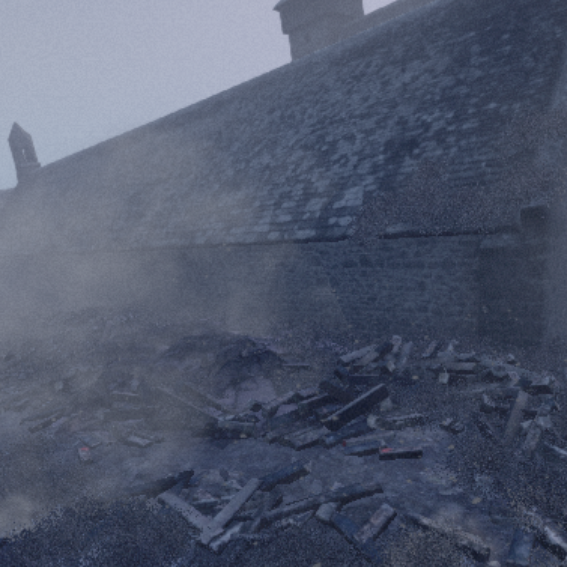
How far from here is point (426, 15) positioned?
17.1 metres

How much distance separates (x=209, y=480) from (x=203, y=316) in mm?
11808

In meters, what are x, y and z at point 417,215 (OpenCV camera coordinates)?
(3.14, -1.53, 12.11)

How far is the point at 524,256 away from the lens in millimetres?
10358

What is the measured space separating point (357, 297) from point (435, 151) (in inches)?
164

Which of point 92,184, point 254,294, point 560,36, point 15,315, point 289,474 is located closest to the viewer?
point 289,474

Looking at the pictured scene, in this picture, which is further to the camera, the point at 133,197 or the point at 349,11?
the point at 349,11

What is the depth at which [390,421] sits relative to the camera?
8.44 m

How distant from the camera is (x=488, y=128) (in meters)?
12.6

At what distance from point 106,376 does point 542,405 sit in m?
9.27

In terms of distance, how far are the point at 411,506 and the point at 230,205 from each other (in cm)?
1346

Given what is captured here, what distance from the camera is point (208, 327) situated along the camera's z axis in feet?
50.5

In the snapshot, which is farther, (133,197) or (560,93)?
(133,197)

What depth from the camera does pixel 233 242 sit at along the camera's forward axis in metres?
16.5

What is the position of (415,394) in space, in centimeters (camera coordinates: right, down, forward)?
(256, 222, 948)

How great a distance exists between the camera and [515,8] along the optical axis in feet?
47.6

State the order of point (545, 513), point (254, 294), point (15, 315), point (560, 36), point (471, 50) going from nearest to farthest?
point (545, 513) < point (560, 36) < point (471, 50) < point (254, 294) < point (15, 315)

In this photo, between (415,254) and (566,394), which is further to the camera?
(415,254)

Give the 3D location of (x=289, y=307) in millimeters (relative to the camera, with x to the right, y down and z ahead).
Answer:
(154, 846, 15708)

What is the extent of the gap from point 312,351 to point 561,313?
566 centimetres

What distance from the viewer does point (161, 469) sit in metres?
8.05

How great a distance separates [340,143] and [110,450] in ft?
37.8

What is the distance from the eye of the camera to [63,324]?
1982 centimetres
